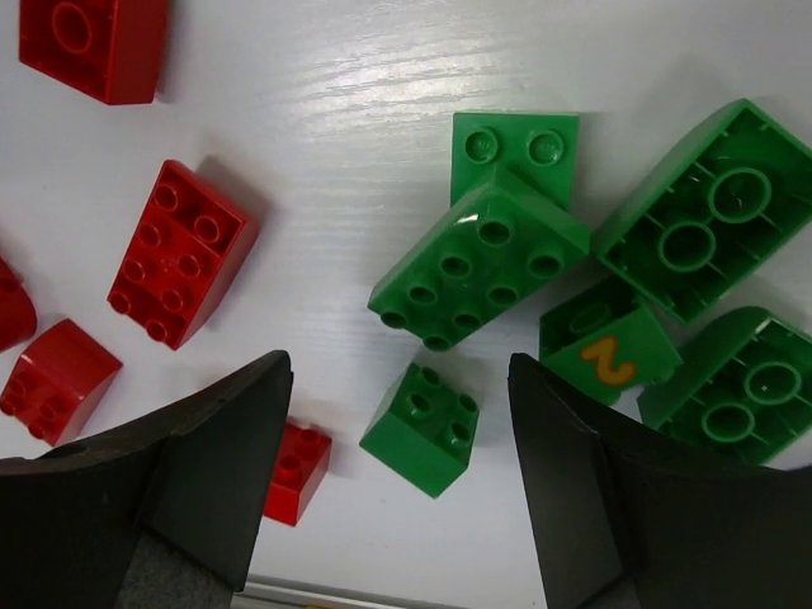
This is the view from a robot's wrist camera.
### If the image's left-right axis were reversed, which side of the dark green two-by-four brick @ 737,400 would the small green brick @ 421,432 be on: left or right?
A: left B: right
B: right

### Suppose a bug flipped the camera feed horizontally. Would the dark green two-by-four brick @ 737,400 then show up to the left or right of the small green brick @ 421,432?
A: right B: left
B: left

